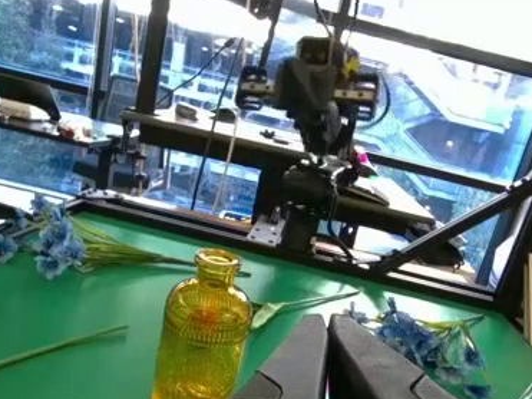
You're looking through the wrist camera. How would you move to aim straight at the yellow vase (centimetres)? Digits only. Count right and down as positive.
(-7.0, +11.4)
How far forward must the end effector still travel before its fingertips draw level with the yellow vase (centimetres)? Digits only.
19.8
